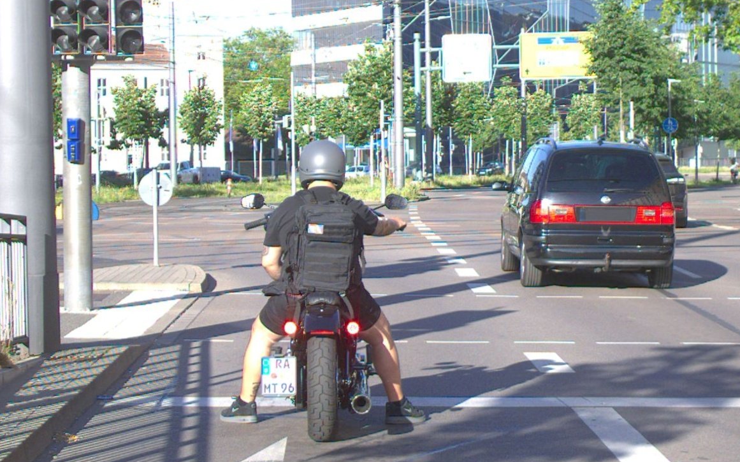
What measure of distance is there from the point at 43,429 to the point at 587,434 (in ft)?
9.74

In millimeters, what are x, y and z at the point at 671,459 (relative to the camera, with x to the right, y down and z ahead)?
(1512, 1139, 10967)

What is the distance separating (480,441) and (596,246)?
12814 millimetres

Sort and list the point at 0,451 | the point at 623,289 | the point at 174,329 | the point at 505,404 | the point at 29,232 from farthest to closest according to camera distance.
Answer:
1. the point at 623,289
2. the point at 174,329
3. the point at 29,232
4. the point at 505,404
5. the point at 0,451

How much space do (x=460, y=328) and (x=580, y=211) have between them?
571 cm

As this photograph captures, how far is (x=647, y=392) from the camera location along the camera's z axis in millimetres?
14101

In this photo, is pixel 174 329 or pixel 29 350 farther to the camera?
pixel 174 329

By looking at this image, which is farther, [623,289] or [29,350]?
[623,289]

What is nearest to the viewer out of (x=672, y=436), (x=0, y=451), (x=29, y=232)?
(x=0, y=451)

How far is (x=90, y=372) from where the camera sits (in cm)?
1394

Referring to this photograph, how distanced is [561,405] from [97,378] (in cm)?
287

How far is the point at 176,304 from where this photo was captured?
2146 centimetres

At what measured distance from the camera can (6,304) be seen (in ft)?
44.4

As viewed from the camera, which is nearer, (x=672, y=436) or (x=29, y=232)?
(x=672, y=436)

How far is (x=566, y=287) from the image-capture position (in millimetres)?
24738

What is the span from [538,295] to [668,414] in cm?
1039

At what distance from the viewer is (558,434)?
1208cm

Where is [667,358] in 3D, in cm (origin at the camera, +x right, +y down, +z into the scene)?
(224, 95, 1652)

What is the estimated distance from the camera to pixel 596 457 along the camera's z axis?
11070 millimetres

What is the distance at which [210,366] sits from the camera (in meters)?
15.6

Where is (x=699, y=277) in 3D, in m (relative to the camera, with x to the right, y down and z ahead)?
(4.06, 0.57, 26.95)

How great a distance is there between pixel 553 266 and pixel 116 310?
20.5 feet

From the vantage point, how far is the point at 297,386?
1147 cm
